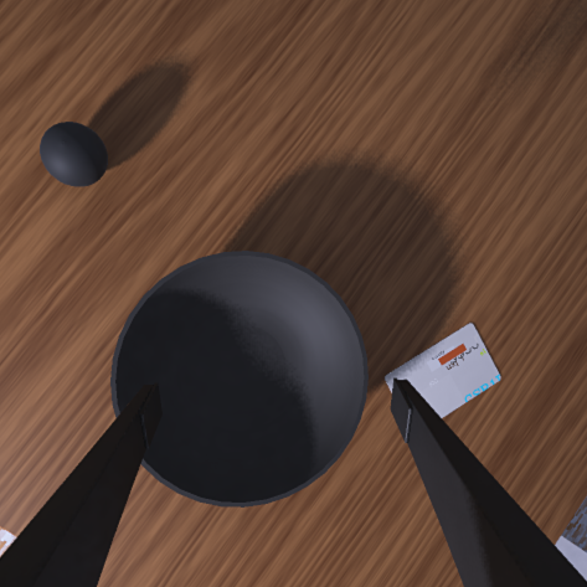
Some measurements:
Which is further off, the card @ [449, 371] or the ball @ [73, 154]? The card
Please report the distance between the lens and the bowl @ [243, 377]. 11.6 inches
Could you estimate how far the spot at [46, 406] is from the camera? 10.8 inches
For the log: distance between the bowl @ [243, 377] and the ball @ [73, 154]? 7.2 inches
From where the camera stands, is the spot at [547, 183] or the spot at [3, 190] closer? The spot at [3, 190]
